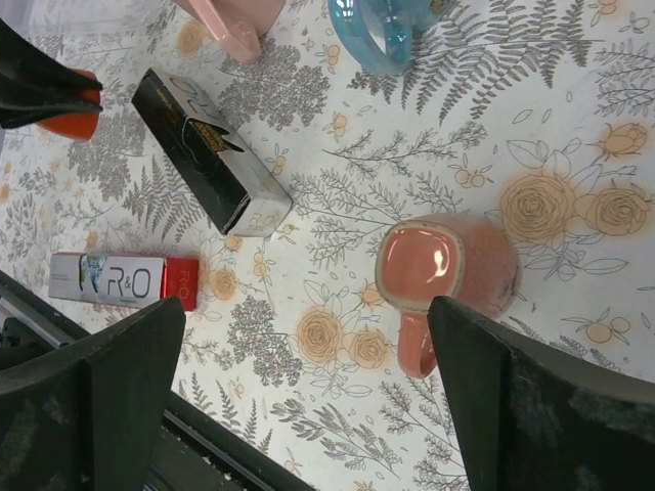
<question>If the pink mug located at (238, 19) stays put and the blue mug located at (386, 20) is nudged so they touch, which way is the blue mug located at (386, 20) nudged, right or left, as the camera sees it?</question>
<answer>Left</answer>
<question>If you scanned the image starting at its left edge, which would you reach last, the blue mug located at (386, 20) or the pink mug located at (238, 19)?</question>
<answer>The blue mug</answer>
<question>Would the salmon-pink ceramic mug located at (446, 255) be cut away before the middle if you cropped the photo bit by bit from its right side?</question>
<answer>Yes</answer>
